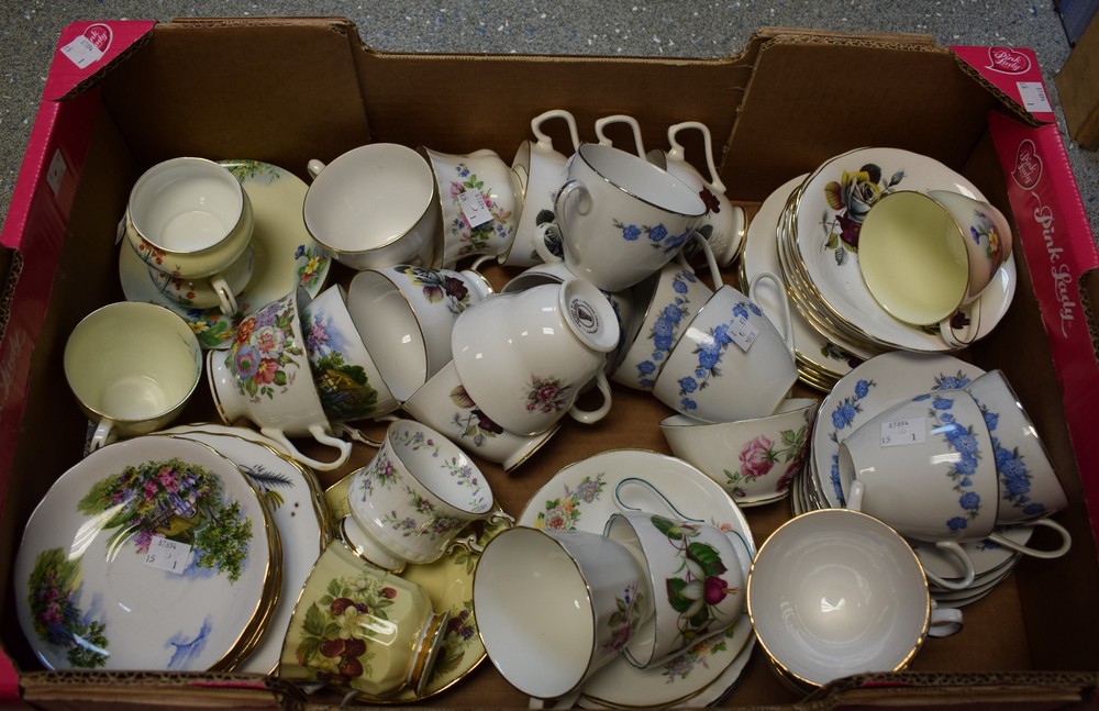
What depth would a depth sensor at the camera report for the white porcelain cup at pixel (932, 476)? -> In camera coordinates, the white porcelain cup at pixel (932, 476) has a depth of 60.0 centimetres.
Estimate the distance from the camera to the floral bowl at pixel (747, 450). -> In this image, the depth of the floral bowl at pixel (747, 450) is roughly 63.0 centimetres.
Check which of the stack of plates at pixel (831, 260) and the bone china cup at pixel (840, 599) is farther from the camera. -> From the camera's viewpoint, the farther of the stack of plates at pixel (831, 260) and the bone china cup at pixel (840, 599) is the stack of plates.
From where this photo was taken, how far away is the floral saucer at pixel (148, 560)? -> The estimated depth of the floral saucer at pixel (148, 560) from the camera is 61.3 centimetres.
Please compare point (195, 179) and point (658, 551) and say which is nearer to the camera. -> Measured from the camera, the closer of point (195, 179) and point (658, 551) is point (658, 551).
